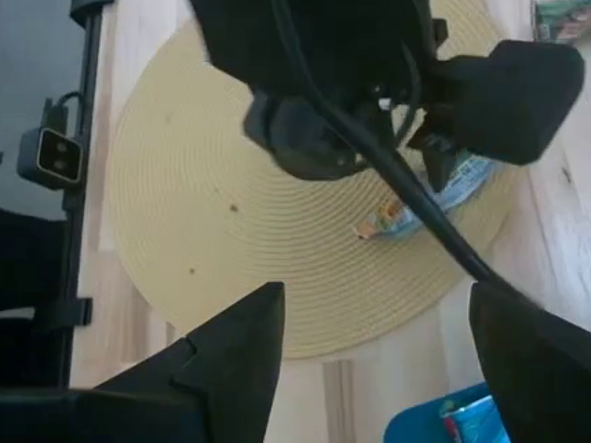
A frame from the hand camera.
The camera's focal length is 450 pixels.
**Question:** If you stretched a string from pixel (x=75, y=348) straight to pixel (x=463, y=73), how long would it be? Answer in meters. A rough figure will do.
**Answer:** 0.39 m.

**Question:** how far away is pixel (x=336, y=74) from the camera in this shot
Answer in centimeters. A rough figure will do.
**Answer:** 18 cm.

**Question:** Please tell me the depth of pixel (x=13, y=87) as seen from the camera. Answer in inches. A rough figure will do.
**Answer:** 79 in.

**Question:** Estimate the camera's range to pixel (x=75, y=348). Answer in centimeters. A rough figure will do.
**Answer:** 41 cm.

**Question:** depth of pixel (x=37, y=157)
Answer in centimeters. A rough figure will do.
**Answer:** 42 cm.

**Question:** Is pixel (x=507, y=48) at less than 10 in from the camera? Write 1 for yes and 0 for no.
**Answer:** 1

